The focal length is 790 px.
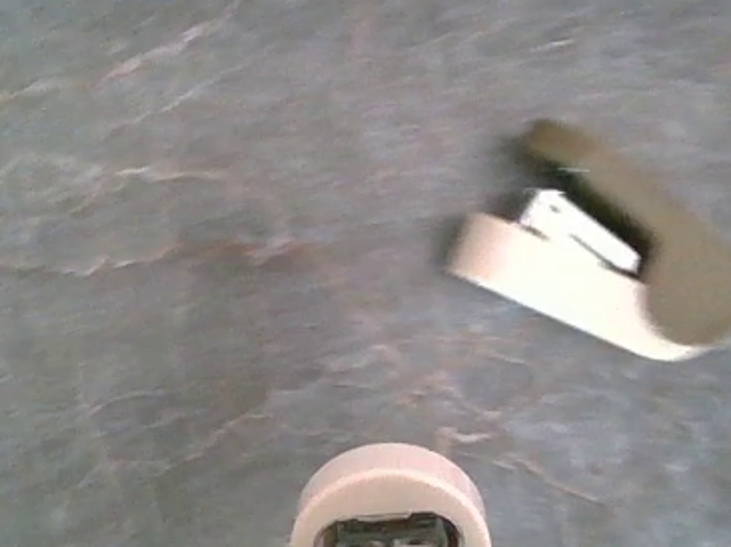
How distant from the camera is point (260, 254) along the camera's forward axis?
0.636ft

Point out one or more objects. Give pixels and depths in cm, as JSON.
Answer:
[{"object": "grey table", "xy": [58, 126], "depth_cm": 18.6}, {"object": "stapler", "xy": [392, 516], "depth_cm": 9.9}]

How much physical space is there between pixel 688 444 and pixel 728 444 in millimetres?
12

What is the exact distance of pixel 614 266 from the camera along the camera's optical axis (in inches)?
7.30

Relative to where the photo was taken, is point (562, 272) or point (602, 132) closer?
point (562, 272)

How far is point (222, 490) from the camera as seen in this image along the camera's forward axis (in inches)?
7.66

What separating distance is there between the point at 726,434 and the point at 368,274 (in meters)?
0.11

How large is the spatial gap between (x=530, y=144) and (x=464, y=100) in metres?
0.02

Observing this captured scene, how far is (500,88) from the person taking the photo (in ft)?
0.66

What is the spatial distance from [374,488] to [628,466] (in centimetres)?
13.4

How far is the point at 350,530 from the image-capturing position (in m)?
0.10

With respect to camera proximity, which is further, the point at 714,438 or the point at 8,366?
the point at 714,438

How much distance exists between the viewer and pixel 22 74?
0.605 ft

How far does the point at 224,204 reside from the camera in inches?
7.57

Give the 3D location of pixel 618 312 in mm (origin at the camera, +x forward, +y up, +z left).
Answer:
(183, -9, -60)

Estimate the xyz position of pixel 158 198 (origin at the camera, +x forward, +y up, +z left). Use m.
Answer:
(0.190, 0.018, 0.049)

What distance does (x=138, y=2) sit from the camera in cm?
18.8
